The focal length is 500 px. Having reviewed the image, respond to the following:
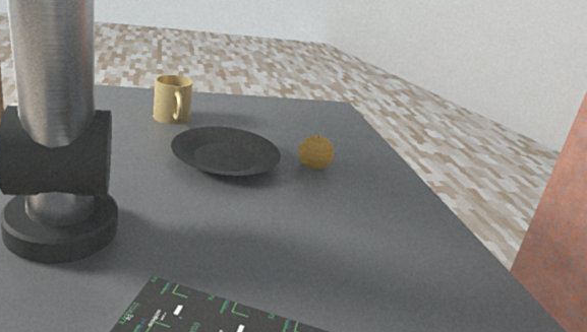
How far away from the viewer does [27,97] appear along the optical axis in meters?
0.496

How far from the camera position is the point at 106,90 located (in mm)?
1085

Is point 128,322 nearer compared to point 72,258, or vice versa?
point 128,322

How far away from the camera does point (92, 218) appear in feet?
1.985

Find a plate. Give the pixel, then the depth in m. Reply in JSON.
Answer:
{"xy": [225, 150], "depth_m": 0.908}

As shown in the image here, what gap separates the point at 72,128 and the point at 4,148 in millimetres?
74

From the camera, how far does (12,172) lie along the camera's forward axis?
52.1 cm

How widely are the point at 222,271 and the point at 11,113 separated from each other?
306mm

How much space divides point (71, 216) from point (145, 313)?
16.2 cm

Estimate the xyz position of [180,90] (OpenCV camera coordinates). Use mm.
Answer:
(-221, -147, 955)

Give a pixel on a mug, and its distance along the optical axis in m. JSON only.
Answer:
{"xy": [172, 98], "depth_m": 0.957}

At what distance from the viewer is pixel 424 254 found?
73.1 cm

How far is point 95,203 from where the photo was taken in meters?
0.635

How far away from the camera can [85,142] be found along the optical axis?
0.540 meters

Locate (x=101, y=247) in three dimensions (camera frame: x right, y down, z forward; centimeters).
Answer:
(-23.6, 10.0, 60.3)

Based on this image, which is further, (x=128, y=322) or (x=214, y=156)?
(x=214, y=156)

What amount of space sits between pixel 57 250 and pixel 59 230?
2.3 centimetres

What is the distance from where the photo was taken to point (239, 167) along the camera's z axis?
0.861m
